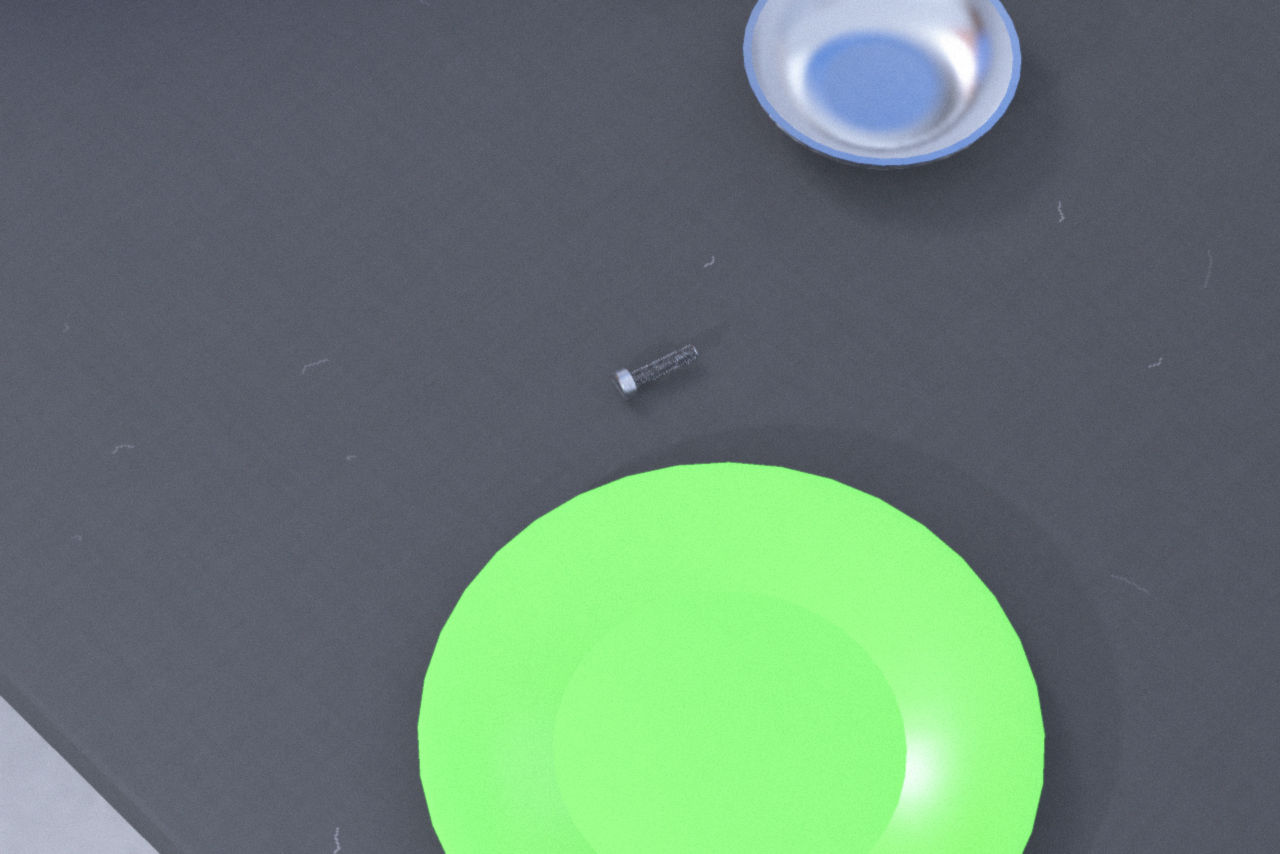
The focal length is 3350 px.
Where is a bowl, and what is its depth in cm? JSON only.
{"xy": [883, 75], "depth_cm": 123.1}
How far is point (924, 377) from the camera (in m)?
1.167
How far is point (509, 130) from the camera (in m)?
1.221
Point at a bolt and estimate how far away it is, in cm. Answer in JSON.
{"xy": [650, 372], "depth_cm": 115.7}
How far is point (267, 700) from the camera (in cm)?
109.7
